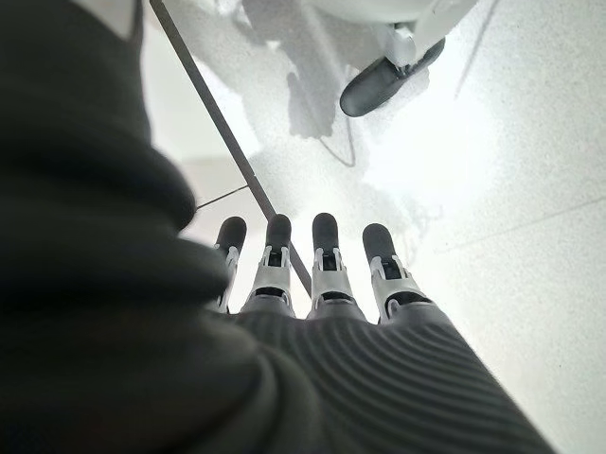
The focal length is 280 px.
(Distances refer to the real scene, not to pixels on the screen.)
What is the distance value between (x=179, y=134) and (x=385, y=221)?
0.42 meters

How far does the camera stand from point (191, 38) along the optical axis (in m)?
0.58

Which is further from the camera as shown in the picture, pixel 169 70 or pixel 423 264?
pixel 423 264

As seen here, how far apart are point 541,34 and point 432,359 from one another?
2.039ft

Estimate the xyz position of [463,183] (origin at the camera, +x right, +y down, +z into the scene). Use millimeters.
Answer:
(346, -84, 528)

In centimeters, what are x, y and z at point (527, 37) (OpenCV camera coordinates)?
(39.5, -30.2, 43.6)

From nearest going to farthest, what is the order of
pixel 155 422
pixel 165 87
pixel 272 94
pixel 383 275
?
1. pixel 155 422
2. pixel 383 275
3. pixel 165 87
4. pixel 272 94

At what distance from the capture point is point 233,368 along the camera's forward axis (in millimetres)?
55

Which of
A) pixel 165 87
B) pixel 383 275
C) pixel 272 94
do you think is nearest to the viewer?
pixel 383 275

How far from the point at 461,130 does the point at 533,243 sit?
25.1 centimetres

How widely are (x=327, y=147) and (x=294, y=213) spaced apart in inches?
6.15

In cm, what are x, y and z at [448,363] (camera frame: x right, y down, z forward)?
(3.7, 3.0, 6.2)

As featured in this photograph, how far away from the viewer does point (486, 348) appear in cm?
59.5

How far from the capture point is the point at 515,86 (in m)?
0.46

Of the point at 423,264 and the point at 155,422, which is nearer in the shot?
the point at 155,422

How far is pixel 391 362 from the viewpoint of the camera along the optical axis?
6.2cm

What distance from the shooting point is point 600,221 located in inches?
18.69

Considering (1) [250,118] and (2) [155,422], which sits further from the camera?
(1) [250,118]

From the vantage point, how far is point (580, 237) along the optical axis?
19.38 inches

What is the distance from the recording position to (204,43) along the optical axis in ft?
1.89

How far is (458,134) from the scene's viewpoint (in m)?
0.51

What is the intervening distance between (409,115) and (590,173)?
1.021 ft

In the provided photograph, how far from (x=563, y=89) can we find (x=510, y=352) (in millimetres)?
504
